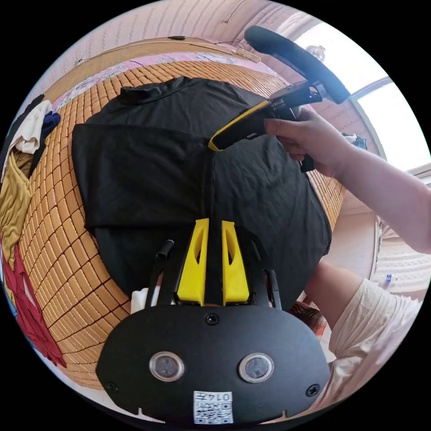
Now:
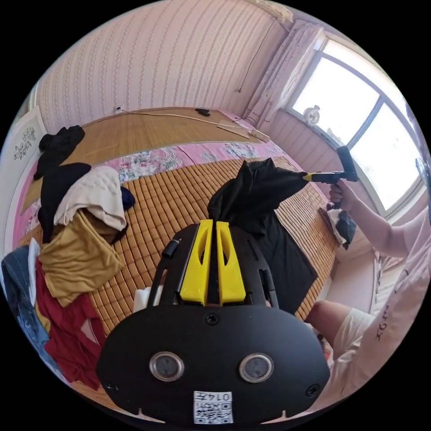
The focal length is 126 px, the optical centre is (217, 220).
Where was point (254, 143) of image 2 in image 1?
[239, 58]
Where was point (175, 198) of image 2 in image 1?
[102, 98]
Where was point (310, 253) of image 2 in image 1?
[314, 178]
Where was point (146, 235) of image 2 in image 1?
[55, 149]
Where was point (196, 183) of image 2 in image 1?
[136, 79]
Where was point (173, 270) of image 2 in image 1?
on the gripper
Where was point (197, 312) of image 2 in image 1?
on the gripper
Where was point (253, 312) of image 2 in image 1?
on the gripper
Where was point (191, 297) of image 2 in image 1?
on the gripper
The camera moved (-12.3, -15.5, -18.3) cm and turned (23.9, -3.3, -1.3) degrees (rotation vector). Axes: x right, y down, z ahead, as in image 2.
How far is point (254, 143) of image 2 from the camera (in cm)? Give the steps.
Match in image 1: (239, 58)
Lens distortion: too large to triangulate
Depth by eye ≈ 94.6 cm
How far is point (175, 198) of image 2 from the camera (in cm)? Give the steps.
Match in image 1: (102, 98)
Lens distortion: too large to triangulate
Depth by eye ≈ 45.0 cm
